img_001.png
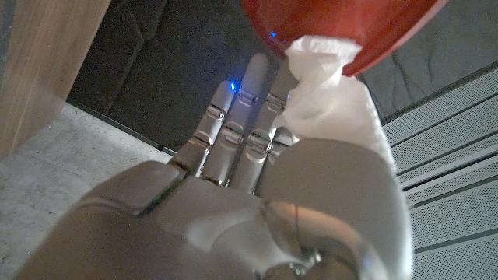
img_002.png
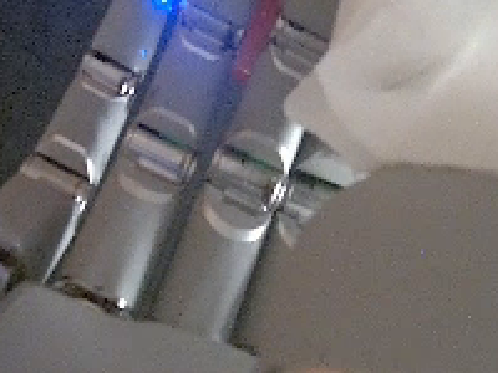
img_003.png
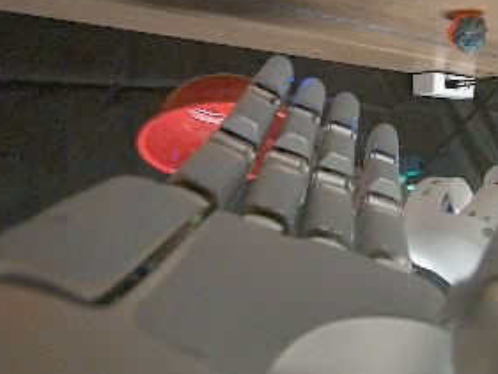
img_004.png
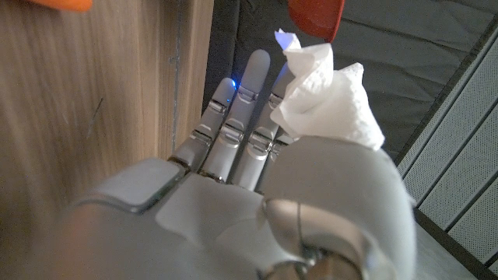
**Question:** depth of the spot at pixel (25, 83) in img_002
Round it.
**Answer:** The depth is 25in.

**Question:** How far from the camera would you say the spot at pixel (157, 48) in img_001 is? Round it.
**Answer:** 20in from the camera.

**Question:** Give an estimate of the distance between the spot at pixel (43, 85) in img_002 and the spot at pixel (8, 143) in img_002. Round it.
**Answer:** Looks like 4in.

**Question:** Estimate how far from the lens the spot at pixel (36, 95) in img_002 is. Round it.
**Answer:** The depth is 25in.

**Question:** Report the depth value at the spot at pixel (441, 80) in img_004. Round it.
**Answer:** About 24in from the camera.

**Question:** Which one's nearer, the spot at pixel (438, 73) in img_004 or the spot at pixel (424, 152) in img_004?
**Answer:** That would be the spot at pixel (438, 73) in img_004.

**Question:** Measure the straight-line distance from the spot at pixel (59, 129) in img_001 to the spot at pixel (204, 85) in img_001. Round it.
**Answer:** Roughly 21in.

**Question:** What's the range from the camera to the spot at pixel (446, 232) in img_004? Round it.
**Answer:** 44in or so.

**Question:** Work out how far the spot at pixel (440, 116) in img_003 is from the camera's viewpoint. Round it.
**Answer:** I'd say 35in.

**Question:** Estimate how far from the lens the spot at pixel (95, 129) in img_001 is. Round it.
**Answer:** Close to 26in.

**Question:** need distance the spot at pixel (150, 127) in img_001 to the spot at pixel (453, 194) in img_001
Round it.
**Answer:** I'd say 70in.

